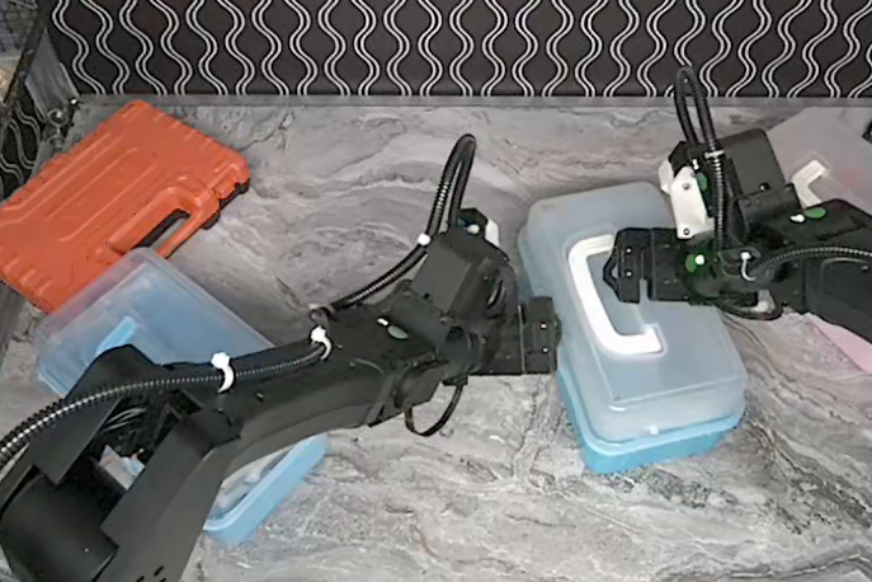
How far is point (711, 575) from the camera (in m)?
0.856
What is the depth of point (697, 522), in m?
0.886
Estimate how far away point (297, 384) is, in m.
0.577
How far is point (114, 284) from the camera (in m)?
0.923
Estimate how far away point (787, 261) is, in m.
0.660
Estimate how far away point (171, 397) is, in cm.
51.6
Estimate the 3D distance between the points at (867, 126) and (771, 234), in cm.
60.3
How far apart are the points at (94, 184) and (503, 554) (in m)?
0.604
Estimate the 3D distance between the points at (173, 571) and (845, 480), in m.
0.668
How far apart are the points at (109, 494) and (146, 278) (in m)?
0.469
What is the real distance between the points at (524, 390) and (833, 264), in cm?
41.7
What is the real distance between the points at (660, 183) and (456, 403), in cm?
27.7
